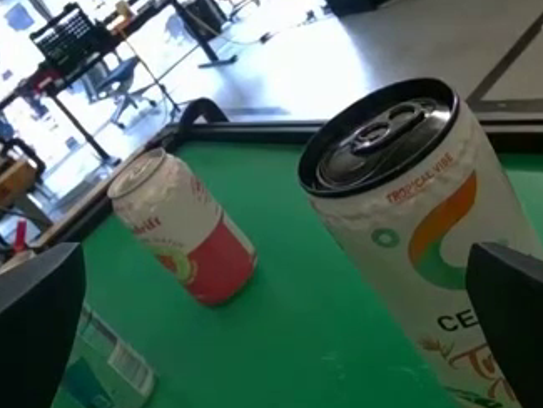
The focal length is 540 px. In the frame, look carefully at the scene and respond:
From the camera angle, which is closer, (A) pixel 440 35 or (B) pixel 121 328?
(B) pixel 121 328

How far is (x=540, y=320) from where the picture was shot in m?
0.09

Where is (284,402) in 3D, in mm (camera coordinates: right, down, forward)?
(8, 122, 341)

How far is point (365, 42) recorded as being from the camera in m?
3.10

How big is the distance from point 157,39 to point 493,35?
2.49 m

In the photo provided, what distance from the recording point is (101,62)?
3785 millimetres

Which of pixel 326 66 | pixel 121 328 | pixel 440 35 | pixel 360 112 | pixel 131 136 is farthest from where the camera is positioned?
pixel 131 136

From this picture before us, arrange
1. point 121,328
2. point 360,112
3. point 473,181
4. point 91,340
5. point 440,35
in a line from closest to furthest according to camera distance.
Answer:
point 473,181
point 360,112
point 91,340
point 121,328
point 440,35

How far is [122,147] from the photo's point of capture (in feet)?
11.98

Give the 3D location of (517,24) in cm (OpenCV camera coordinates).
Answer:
(104.7, -76.9, 234.7)

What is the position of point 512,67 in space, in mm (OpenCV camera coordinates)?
(936, -533, 2151)

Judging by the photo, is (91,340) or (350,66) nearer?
(91,340)

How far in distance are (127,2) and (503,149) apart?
4.00 metres

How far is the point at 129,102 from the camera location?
376.8 centimetres

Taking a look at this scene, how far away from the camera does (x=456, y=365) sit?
198 mm

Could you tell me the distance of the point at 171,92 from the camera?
4082 mm

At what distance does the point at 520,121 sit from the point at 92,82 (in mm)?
3689

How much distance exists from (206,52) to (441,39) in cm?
202.6

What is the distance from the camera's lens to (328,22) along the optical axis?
3707mm

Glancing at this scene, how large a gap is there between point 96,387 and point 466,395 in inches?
10.53

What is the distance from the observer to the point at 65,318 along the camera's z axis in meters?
0.09

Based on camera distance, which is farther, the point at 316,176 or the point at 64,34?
the point at 64,34

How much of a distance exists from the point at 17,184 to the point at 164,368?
1623 millimetres
